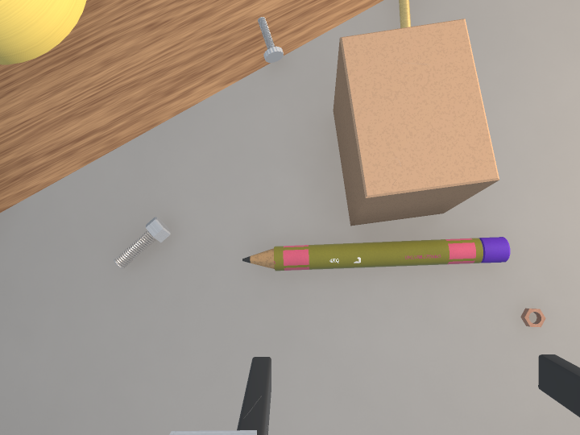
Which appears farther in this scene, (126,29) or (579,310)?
(126,29)

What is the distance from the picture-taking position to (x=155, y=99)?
27.7 cm

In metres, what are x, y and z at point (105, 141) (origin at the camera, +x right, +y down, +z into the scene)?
(-0.116, -0.048, 0.274)

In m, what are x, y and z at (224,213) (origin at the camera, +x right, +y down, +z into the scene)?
(-0.039, -0.002, 0.260)

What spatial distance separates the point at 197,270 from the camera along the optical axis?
256mm

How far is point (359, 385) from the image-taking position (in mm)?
240

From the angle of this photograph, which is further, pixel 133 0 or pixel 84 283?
pixel 133 0

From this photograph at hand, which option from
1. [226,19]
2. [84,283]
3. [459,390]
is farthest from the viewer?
[226,19]

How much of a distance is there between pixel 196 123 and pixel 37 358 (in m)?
0.167

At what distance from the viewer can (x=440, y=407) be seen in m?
0.236

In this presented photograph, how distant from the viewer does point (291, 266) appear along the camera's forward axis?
24.1 centimetres

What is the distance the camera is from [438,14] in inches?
10.74

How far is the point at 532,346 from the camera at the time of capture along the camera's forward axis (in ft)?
0.781

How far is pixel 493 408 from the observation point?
234mm

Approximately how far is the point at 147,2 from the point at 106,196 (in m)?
0.133

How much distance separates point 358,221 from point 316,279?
4.2cm

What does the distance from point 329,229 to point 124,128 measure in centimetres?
14.4
